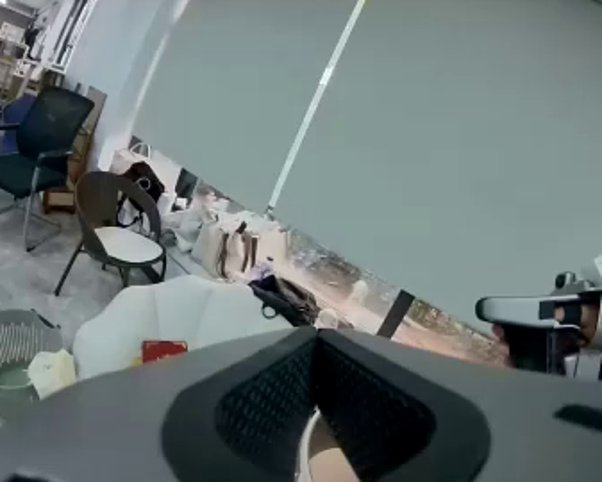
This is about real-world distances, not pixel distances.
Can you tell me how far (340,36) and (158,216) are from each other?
4.804ft

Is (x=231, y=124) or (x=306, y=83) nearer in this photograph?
(x=306, y=83)

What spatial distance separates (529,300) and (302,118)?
1345mm

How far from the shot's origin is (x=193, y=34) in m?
1.72

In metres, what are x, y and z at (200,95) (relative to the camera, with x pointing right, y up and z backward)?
(-0.726, 1.011, -1.678)

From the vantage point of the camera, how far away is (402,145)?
44.09 inches

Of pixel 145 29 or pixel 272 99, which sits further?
pixel 145 29

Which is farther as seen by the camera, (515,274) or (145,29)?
(145,29)

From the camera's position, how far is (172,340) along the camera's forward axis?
1059 millimetres

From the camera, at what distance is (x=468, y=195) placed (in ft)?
3.33

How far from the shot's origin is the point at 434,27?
3.196 feet

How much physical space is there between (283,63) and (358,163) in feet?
2.58

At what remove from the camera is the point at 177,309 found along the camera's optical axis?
1088 mm

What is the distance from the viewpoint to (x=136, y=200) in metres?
1.43

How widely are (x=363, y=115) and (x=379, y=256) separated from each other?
27.01 inches

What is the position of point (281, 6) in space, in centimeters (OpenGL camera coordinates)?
(-15.0, 150.4, -134.5)

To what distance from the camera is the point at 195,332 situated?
3.610ft
